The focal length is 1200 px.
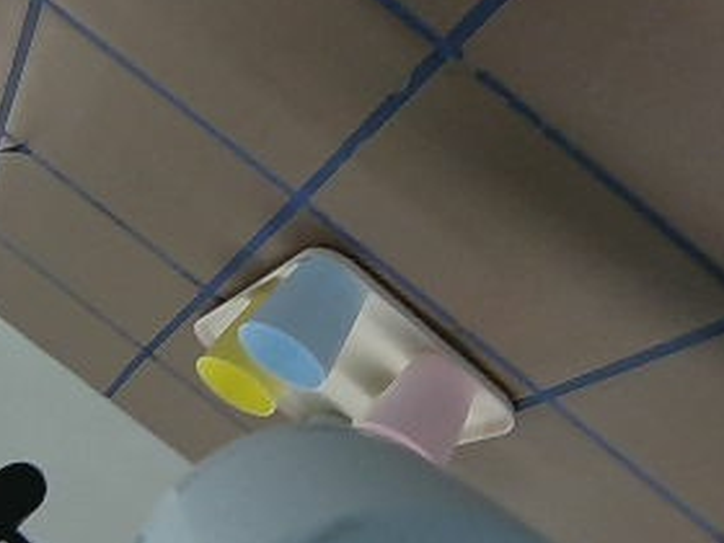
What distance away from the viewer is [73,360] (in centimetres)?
145.6

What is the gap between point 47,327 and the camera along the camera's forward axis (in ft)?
4.629

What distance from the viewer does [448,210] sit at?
2.608ft

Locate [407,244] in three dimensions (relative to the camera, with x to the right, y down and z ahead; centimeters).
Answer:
(3.2, -1.9, 85.2)

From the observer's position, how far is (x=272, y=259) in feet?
3.216

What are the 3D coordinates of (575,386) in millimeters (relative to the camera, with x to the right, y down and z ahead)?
(154, 84, 887)

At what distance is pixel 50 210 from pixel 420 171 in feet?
1.612

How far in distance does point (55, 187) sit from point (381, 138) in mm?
431

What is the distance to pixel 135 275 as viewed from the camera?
3.783 feet

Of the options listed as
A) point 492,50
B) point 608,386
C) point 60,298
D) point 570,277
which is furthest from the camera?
point 60,298

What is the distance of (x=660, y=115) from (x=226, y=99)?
0.318 metres

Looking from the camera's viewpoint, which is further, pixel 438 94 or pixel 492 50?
pixel 438 94

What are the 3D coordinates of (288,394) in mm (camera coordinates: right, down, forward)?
(-72, 119, 1165)

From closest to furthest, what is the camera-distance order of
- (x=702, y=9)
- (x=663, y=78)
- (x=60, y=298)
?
(x=702, y=9) < (x=663, y=78) < (x=60, y=298)

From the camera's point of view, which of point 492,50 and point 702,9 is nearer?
point 702,9

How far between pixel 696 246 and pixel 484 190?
133 mm

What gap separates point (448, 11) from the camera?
0.649 m

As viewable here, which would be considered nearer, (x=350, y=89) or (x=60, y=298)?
(x=350, y=89)

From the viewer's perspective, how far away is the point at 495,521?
0.136 meters

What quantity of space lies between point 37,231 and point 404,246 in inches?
19.30

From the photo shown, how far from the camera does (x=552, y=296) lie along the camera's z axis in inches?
31.90

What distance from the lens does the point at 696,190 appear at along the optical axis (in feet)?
2.166

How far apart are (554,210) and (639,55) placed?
150mm
